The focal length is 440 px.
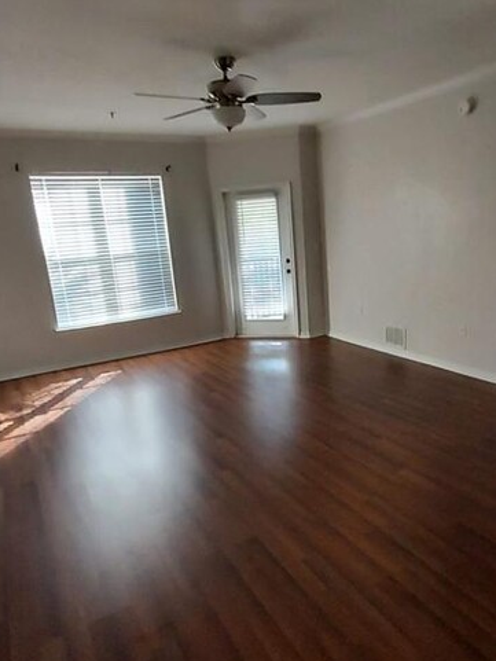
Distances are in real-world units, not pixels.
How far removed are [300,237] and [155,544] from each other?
160 inches

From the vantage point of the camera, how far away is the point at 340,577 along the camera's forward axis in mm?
1842

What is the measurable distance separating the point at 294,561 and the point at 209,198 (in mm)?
4708

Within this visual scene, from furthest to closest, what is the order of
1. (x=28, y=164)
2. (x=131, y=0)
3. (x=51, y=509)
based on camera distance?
(x=28, y=164), (x=51, y=509), (x=131, y=0)

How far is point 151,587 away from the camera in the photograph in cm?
193

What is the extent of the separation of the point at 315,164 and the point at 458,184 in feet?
6.64

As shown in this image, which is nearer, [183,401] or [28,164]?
[183,401]

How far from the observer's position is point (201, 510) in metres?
2.42

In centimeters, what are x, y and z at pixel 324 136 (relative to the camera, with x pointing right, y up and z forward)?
(95, 231, 515)

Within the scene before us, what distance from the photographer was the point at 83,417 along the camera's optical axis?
3904 millimetres

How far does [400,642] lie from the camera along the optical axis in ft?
4.98

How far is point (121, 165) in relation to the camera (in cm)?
521

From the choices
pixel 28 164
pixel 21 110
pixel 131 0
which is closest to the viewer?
pixel 131 0

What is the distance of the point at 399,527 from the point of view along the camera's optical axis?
6.87ft

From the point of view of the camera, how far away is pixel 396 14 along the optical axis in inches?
93.1

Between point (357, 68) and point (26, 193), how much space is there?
3.59 metres

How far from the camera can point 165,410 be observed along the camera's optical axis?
12.7 ft

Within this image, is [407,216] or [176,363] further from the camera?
[176,363]

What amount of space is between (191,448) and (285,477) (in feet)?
2.60

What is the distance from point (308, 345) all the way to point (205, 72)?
3.17 m

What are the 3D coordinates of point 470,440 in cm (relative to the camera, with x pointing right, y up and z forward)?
(151, -74, 281)

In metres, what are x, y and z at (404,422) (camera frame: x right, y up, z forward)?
(1.18, -0.68, 3.15)
